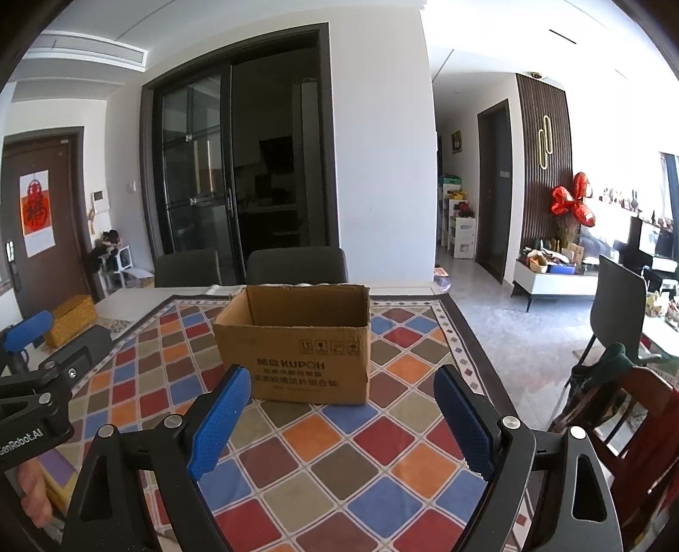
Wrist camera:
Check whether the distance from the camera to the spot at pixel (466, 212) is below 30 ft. yes
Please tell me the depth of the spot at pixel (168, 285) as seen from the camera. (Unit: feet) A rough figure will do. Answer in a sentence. From the lens, the spot at pixel (168, 285) is about 3 ft away.
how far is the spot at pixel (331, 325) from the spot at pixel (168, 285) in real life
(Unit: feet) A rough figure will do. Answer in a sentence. Measured in 3D, the distance from the spot at pixel (168, 285) to the spot at pixel (331, 325) is 3 ft.
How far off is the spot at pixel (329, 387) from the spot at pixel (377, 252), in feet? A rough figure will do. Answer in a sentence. The straight-line distance between the spot at pixel (377, 252) and the spot at pixel (329, 387) is 4 ft.
